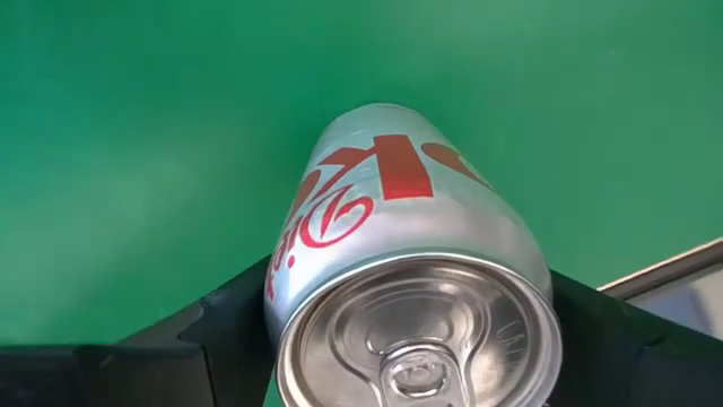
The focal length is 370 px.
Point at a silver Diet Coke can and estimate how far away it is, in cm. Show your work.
Position in the image: (412, 322)
Edges: (273, 255), (541, 255)
Apparent size = 541 − 273 = 268 px
Actual size ≈ 6.8 cm
Distance from the camera = focal length × actual size / apparent size = 370 × 6.8 / 268 = 9.4 cm
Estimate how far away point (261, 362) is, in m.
0.08
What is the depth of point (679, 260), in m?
0.22
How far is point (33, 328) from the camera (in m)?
0.21
